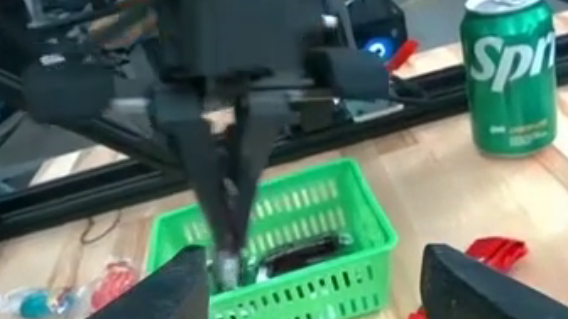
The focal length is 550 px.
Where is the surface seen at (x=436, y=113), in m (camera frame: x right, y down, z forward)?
(0.145, -0.043, 0.527)

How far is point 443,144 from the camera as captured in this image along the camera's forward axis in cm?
49.0

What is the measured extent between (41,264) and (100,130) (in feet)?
0.441

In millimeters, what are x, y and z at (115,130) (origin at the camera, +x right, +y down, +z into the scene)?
(-158, -27, 516)

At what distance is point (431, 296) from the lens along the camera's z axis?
3.98 inches

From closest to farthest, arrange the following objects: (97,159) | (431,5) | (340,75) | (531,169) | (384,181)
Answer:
(340,75) → (531,169) → (384,181) → (97,159) → (431,5)

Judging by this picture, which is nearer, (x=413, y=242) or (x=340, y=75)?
(x=340, y=75)

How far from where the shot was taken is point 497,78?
405 millimetres

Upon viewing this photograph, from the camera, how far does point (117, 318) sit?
0.236 ft

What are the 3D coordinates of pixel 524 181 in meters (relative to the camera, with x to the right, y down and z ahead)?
(0.180, 0.017, 0.413)

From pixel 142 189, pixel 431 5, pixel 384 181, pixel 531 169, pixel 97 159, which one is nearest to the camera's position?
pixel 531 169

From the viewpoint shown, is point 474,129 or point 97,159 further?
point 97,159

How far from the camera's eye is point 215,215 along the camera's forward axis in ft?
0.961

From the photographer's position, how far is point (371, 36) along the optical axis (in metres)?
1.980

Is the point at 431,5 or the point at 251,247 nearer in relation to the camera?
the point at 251,247

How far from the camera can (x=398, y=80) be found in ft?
1.809

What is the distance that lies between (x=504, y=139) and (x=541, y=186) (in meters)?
0.048

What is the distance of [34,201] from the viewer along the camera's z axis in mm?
579

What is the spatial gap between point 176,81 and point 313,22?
0.075 metres

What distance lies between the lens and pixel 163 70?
281 millimetres

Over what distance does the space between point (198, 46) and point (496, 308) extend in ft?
0.688

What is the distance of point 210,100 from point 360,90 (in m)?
0.081

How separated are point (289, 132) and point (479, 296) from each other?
46.2 centimetres
